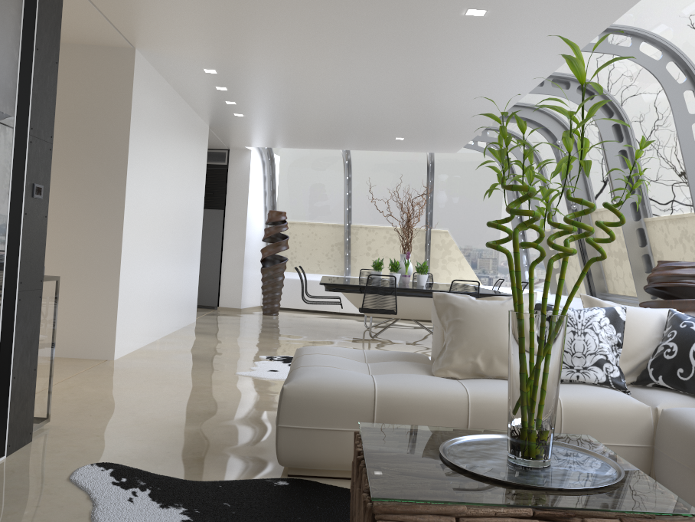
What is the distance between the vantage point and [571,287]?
10.3m

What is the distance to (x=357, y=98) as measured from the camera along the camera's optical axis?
7.70 metres

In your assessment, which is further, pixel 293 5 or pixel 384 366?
pixel 293 5

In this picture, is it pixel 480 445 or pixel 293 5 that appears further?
pixel 293 5

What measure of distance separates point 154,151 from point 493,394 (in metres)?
5.08

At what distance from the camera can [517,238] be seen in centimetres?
231

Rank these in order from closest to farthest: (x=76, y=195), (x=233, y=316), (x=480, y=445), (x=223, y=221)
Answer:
(x=480, y=445) → (x=76, y=195) → (x=233, y=316) → (x=223, y=221)

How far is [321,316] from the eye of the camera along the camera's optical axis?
12.2 m

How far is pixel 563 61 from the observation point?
582 centimetres

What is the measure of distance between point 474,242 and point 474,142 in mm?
2085

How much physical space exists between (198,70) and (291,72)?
0.99 metres

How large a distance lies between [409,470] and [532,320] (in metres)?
0.64

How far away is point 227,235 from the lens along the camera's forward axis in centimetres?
1226

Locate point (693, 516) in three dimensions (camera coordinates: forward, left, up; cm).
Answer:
(193, -99, -73)

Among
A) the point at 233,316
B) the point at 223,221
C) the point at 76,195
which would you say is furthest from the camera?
the point at 223,221

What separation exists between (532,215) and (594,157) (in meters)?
6.86

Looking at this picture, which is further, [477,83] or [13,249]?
[477,83]

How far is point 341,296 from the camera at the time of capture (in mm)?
12794

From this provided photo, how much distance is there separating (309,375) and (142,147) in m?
4.18

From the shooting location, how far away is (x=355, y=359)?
4226 millimetres

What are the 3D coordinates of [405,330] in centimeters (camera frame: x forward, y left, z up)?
(1070, -91, -110)

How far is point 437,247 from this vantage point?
12706mm

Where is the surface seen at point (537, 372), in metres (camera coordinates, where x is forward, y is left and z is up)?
(2.27, -0.64, -0.37)
